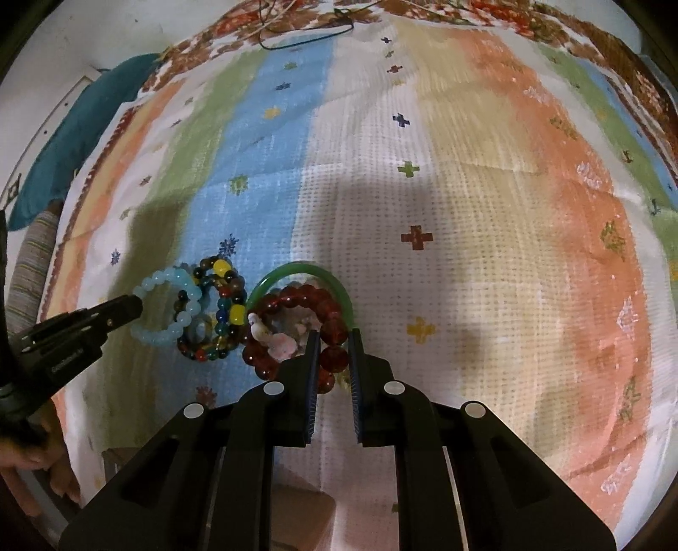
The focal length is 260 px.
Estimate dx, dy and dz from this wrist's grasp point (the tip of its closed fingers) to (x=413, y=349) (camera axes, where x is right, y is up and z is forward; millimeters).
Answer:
(41, -4, 10)

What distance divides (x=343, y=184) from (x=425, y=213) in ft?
0.209

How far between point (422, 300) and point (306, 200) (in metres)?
0.109

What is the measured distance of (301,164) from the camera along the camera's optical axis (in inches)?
7.89

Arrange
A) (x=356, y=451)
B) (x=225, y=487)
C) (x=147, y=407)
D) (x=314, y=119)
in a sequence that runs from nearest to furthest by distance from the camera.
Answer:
(x=225, y=487) < (x=356, y=451) < (x=147, y=407) < (x=314, y=119)

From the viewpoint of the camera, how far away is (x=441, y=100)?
7.89 inches

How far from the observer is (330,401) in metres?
0.140

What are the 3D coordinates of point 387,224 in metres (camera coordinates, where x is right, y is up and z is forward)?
(0.032, 0.035, 0.168)

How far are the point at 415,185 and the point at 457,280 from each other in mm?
75

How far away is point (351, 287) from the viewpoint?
15.9 centimetres

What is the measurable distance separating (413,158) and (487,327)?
133 mm

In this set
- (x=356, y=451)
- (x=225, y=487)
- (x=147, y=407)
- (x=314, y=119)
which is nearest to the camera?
(x=225, y=487)

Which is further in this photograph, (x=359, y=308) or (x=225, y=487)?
(x=359, y=308)

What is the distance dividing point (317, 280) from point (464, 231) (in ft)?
0.332

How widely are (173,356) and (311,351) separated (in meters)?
0.147

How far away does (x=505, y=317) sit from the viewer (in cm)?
13.3

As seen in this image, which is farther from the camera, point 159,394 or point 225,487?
point 159,394

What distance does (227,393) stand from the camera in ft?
0.508

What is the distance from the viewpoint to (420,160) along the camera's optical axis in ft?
0.586

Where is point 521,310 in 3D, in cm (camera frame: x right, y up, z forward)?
(11.3, -2.1, 13.1)

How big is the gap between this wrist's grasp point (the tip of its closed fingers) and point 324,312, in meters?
0.021

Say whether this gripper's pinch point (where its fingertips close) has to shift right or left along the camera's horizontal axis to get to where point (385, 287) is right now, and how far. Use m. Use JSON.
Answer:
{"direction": "right", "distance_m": 0.027}

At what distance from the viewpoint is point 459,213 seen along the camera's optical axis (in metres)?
0.159

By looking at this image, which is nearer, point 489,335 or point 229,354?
point 489,335

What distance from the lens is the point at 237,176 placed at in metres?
0.214

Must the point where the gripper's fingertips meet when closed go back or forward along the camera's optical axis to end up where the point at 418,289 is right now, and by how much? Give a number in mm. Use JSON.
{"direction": "forward", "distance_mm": 20}

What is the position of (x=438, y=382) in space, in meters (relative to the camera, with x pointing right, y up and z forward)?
(0.056, -0.059, 0.130)
